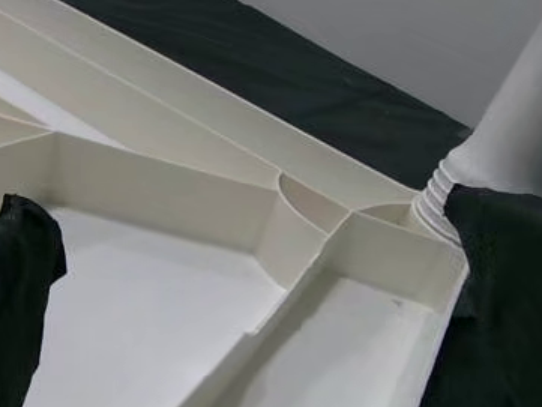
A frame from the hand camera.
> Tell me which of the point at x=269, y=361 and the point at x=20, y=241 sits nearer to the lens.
point at x=20, y=241
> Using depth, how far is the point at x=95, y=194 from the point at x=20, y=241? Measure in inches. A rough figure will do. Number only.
7
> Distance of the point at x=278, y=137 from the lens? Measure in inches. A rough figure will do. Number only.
13
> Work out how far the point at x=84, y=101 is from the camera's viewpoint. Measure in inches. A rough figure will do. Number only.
12
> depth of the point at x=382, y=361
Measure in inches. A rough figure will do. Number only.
9
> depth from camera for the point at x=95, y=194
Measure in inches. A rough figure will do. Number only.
10
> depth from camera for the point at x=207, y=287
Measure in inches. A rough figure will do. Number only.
9
